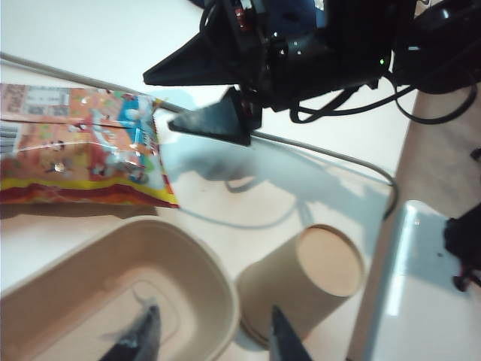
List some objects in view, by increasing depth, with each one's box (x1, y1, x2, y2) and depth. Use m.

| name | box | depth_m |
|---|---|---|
| brown paper cup | [237, 225, 365, 345] | 0.223 |
| colorful snack bag | [0, 84, 178, 207] | 0.251 |

